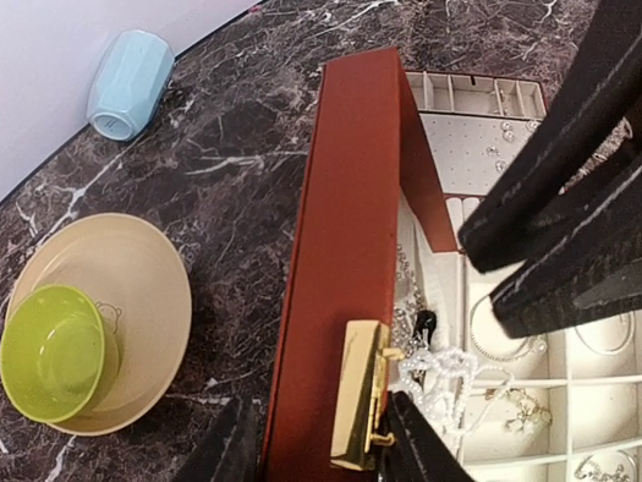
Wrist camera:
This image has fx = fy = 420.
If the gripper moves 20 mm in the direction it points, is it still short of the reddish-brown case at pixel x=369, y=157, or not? Yes.
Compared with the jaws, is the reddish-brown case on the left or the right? Right.
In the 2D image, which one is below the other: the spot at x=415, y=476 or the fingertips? The spot at x=415, y=476.
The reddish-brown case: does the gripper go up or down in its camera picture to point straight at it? Up.
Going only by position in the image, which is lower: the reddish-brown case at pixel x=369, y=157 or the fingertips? The fingertips.
